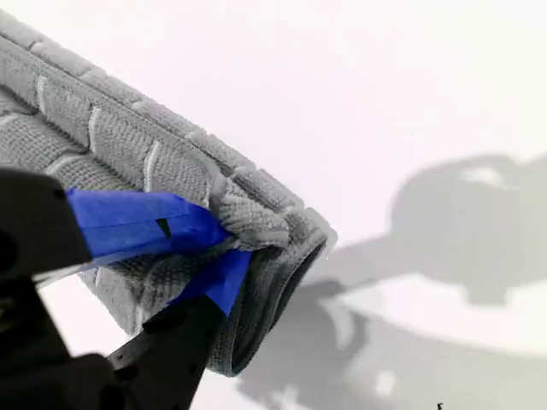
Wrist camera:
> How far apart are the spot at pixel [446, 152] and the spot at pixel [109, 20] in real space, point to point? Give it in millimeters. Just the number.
151
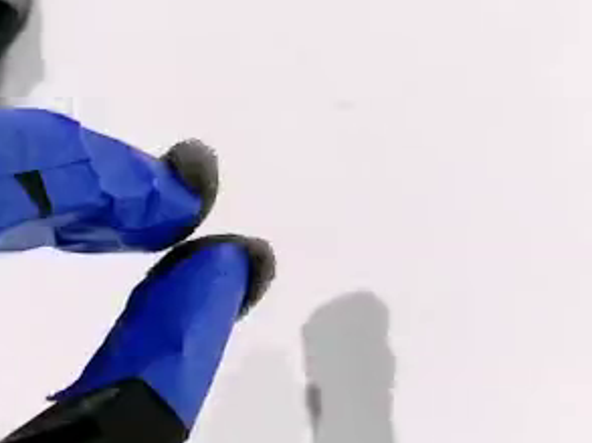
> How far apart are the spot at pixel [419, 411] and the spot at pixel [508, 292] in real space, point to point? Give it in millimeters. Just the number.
24
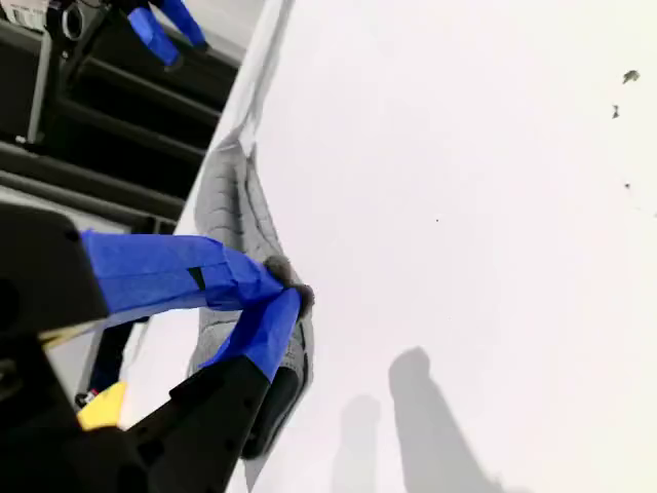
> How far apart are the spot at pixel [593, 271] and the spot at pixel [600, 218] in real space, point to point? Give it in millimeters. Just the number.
13
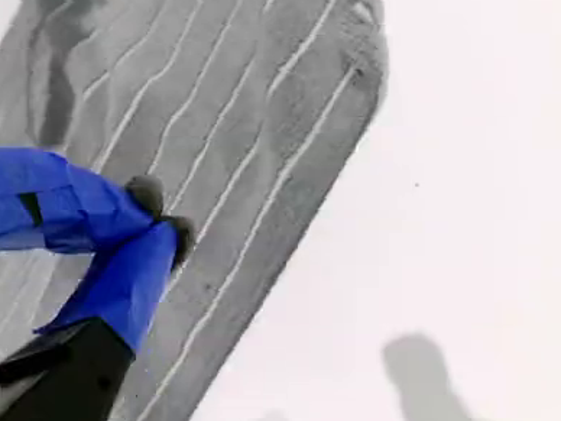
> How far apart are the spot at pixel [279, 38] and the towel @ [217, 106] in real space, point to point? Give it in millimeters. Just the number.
42
